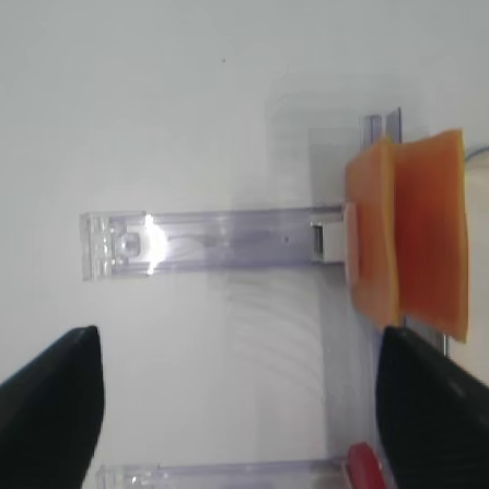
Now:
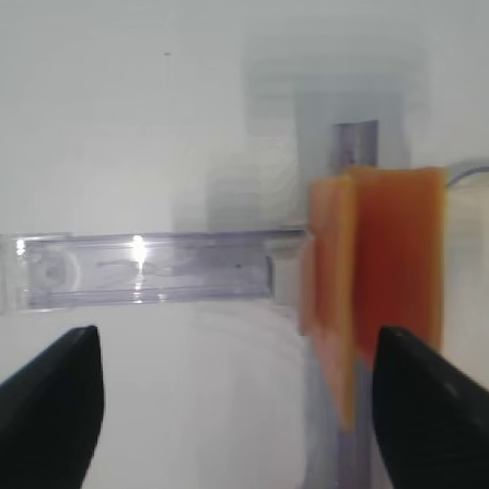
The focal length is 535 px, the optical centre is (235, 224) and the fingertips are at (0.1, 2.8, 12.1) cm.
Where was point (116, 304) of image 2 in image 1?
[184, 273]
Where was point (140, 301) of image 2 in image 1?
[205, 269]
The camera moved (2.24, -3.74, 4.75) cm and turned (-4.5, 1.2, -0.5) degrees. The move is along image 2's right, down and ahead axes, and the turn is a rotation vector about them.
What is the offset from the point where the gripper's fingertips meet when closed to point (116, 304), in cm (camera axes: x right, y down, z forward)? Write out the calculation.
In image 1: (184, 273)
Lens distortion: small
Without the rotation = (184, 273) rotated by (4.5, -1.2, 0.5) degrees = (173, 230)
Shift in y = 230 − 304 = -74 px
Pixels from centre = 230 − 224 = 6 px
Depth = (focal length × move down − pixels from centre × move ahead) ÷ shift = (535 × (-3.74) − 6 × 4.75) ÷ (-74) = (-2000.9 − 28.5) ÷ (-74) = -2029.4 ÷ (-74) = 27.4 cm
Right of the camera = (x − centre x) × depth ÷ focal length = (116 − 235) × 27.4 ÷ 535 = -6.1 cm
Down from the camera = (y − centre y) × depth ÷ focal length = (304 − 224) × 27.4 ÷ 535 = 4.1 cm
Offset = (right, down, depth) − fingertips = (-6.1, 4.1, 27.4) − (0.1, 2.8, 12.1) = (-6.2, 1.3, 15.3) cm
Between the fingers? no
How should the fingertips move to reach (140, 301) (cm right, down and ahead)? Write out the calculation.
In image 1: (205, 269)
Lens distortion: small
Without the rotation = (205, 269) rotated by (4.5, -1.2, 0.5) degrees = (194, 227)
Shift in y = 227 − 301 = -74 px
Pixels from centre = 227 − 224 = 3 px
Depth = (focal length × move down − pixels from centre × move ahead) ÷ shift = (535 × (-3.74) − 3 × 4.75) ÷ (-74) = (-2000.9 − 14.25) ÷ (-74) = -2015.15 ÷ (-74) = 27.2 cm
Right of the camera = (x − centre x) × depth ÷ focal length = (140 − 235) × 27.2 ÷ 535 = -4.8 cm
Down from the camera = (y − centre y) × depth ÷ focal length = (301 − 224) × 27.2 ÷ 535 = 3.9 cm
Offset = (right, down, depth) − fingertips = (-4.8, 3.9, 27.2) − (0.1, 2.8, 12.1) = (-4.9, 1.1, 15.1) cm
Between the fingers? no
